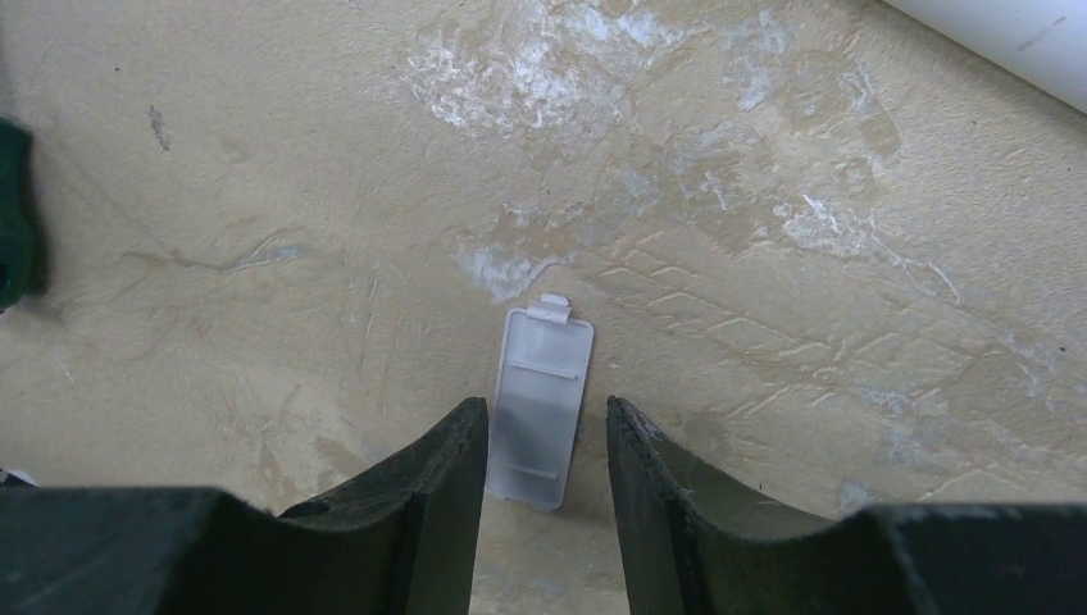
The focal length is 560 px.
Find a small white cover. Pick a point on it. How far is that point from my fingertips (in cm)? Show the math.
Where the fingertips would meet: at (546, 414), depth ≈ 14.8 cm
Small white cover: at (549, 338), depth ≈ 15.1 cm
Forward = object depth - fingertip depth = 15.1 - 14.8 = 0.3 cm
Right of the fingertips ≈ 0.1 cm
Down from the fingertips ≈ -2.0 cm
Total distance = √(forward² + right² + down²) = √(0.3² + 0.1² + (-2.0)²) = 2.0 cm
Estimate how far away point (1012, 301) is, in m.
0.13
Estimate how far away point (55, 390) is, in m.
0.19
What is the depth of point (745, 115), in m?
0.13
